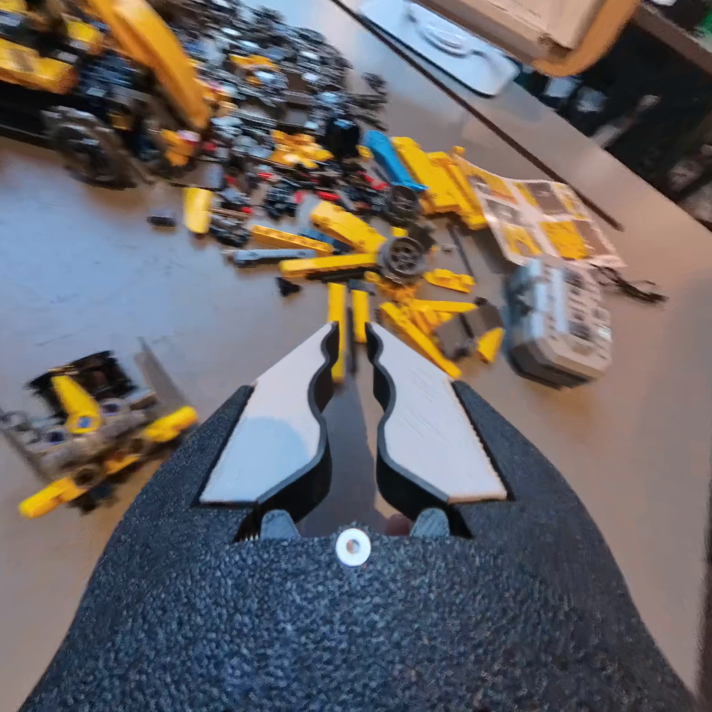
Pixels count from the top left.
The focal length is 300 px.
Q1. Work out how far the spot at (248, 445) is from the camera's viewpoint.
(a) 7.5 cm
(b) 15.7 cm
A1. (a) 7.5 cm

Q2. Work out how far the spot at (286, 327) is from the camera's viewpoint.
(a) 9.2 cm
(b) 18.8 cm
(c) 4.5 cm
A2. (b) 18.8 cm

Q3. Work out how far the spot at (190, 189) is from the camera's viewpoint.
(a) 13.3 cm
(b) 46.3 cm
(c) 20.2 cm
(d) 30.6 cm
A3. (c) 20.2 cm

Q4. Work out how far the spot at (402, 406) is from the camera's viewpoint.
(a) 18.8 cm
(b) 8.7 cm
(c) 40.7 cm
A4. (b) 8.7 cm

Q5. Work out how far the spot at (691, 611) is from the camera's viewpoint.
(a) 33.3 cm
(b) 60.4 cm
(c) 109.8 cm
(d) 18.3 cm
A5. (d) 18.3 cm

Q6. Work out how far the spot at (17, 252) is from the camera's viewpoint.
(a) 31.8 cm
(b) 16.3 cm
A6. (b) 16.3 cm

